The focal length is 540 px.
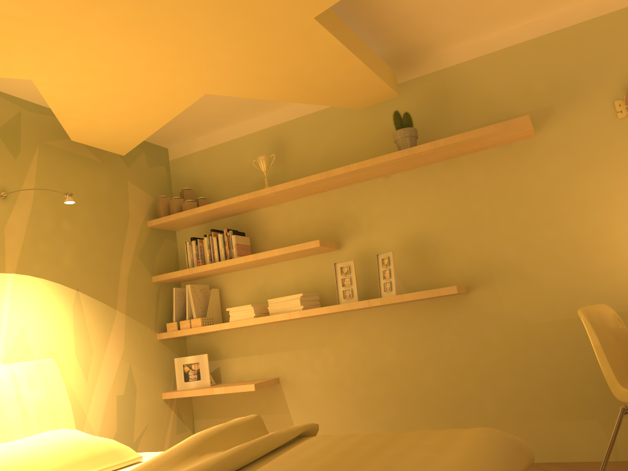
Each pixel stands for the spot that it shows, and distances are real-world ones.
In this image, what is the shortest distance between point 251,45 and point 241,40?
0.06m

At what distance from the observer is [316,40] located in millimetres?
2513

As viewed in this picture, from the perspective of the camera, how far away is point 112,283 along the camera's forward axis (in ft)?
11.5

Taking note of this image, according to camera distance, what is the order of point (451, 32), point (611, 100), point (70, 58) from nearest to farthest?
point (70, 58) < point (611, 100) < point (451, 32)

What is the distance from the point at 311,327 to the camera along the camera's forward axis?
3.56 m

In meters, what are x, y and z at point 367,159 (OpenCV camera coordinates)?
(0.31, -0.44, 3.17)

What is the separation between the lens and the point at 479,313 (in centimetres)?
309

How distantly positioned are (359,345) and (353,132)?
4.50ft

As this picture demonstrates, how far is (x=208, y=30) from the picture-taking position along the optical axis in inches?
91.3

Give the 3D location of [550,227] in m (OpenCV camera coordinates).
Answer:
(1.29, -0.05, 2.97)

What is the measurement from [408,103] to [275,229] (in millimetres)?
1214

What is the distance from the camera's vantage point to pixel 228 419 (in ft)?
12.4

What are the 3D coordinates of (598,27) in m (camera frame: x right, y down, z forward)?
(1.54, -1.13, 2.95)

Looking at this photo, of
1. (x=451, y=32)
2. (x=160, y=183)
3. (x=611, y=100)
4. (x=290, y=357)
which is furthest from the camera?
(x=160, y=183)

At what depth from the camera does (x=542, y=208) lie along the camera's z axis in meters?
2.99

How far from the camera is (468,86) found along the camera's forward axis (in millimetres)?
3243

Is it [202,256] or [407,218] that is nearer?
[407,218]

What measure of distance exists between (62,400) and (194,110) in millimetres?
1955

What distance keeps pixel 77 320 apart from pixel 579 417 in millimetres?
2830

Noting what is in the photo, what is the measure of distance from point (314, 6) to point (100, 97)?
1.24 meters

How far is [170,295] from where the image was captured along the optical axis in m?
3.96

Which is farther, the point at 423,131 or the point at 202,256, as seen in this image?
the point at 202,256

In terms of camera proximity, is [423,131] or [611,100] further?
[423,131]
